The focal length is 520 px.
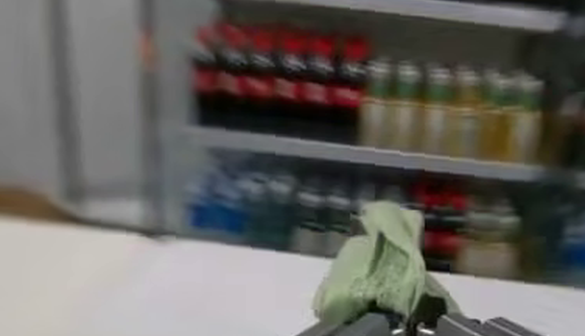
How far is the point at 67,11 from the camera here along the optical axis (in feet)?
6.527

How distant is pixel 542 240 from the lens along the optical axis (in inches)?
46.00

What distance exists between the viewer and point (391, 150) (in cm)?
127.8

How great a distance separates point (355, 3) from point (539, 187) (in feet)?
2.062

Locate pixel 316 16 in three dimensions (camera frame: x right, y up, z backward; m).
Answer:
(0.076, 0.443, -1.518)

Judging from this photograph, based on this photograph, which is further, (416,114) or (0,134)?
(0,134)

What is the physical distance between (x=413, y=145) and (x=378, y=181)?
23.5 centimetres

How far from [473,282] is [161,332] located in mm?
305

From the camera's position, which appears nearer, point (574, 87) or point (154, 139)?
point (574, 87)

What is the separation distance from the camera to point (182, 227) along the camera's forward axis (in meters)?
1.430

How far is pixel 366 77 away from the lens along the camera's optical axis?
1259 mm

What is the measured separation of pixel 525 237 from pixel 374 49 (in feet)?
2.265

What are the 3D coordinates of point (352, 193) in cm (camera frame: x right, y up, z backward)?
(16.8, -7.0, -140.1)

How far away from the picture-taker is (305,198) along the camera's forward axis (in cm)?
136.3

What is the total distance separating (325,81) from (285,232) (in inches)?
16.10

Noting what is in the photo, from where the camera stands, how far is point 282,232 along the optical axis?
137.9 centimetres

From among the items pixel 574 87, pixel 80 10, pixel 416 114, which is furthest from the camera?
pixel 80 10

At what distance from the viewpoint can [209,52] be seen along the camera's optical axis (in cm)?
130.9

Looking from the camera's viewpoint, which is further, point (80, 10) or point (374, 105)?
point (80, 10)

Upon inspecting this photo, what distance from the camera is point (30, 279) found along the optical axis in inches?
20.05

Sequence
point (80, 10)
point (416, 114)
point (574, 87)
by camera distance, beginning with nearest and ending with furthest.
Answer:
point (574, 87) < point (416, 114) < point (80, 10)

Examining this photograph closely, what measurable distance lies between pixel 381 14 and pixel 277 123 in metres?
0.472

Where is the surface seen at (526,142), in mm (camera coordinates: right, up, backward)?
(585, 65, -1210)
